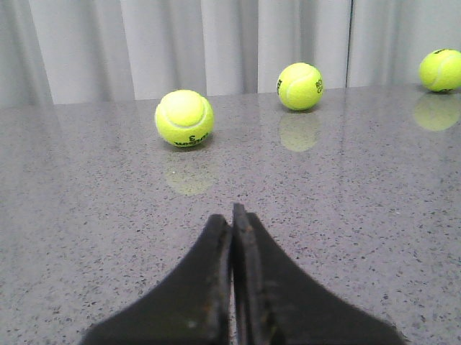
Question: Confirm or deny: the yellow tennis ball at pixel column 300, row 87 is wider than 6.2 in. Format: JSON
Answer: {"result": false}

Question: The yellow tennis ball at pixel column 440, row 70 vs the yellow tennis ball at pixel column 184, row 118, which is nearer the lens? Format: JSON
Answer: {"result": "yellow tennis ball at pixel column 184, row 118"}

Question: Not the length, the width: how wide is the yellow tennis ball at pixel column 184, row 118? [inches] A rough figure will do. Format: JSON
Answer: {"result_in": 3}

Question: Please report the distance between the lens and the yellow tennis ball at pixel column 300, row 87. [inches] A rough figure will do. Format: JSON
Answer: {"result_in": 20}

